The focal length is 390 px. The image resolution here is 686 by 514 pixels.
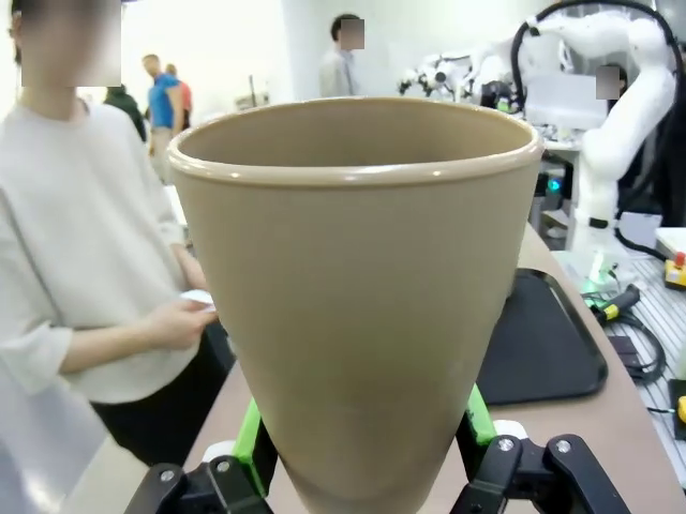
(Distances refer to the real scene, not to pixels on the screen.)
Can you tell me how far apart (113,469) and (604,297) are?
1859 millimetres

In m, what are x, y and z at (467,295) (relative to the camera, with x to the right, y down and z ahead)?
(0.021, 0.005, 0.064)

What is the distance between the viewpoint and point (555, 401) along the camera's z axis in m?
0.435

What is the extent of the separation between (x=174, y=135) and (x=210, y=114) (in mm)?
1503

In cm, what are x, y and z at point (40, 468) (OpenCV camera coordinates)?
(-119.4, 81.1, 104.2)

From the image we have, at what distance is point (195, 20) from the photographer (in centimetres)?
369.6

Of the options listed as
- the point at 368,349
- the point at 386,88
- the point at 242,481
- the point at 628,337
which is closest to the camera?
the point at 368,349

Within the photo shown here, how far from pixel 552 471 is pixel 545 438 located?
1.289 feet

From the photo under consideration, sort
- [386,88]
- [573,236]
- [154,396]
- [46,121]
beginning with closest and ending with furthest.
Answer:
[46,121], [154,396], [573,236], [386,88]

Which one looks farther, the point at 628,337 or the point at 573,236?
the point at 573,236

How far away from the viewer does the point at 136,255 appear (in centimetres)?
58.0

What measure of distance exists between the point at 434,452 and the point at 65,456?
1.766m

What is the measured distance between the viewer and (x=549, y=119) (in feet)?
6.962

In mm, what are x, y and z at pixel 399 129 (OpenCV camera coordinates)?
(16, -39, 108)

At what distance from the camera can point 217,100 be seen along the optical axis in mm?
4179

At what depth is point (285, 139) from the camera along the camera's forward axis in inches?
4.10

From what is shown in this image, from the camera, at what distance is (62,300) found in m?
0.471

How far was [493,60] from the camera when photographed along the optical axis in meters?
0.884

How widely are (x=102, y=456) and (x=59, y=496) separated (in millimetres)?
296

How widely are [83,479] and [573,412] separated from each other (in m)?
1.757

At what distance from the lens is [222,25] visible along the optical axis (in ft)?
12.171

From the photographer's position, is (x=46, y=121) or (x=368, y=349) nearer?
(x=368, y=349)

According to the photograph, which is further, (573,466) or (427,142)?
(427,142)
